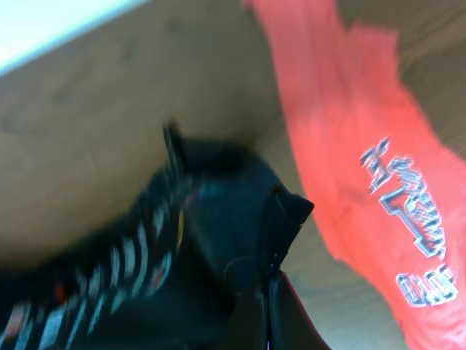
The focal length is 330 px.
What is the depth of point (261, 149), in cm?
49.6
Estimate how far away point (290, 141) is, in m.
0.49
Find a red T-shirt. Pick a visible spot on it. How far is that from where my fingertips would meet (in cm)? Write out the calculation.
Where the fingertips would meet: pixel (264, 297), depth ≈ 9.5 cm
Red T-shirt: pixel (404, 201), depth ≈ 45.2 cm
Forward = object depth - fingertip depth = 45.2 - 9.5 = 35.7 cm
Right of the fingertips ≈ 19.5 cm
Down from the fingertips ≈ -0.2 cm
Straight-line distance = √(forward² + right² + down²) = √(35.7² + 19.5² + (-0.2)²) = 40.7 cm
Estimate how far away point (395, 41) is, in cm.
50.2
